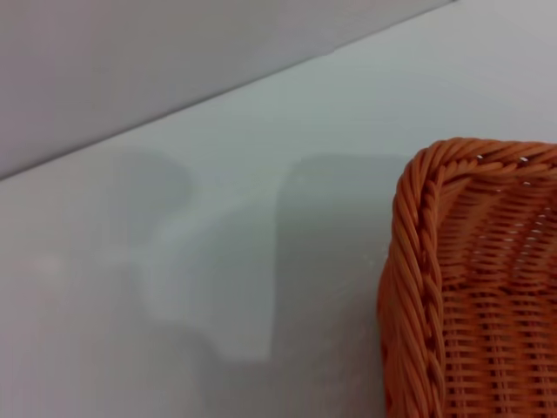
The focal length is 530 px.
The picture puts the orange basket at 470,287 at a depth of 0.285 metres.
Between the point at 196,358 and the point at 416,18, the one lying at greater depth is the point at 416,18.
Along the camera's viewing axis, the point at 201,220 is 0.274 metres out.
From the point at 162,269 to the point at 214,192 it is 0.049 metres.
The point at 208,191 has a depth from the camera of 0.281 metres.
The point at 201,220 and the orange basket at 470,287 are 0.147 metres apart.
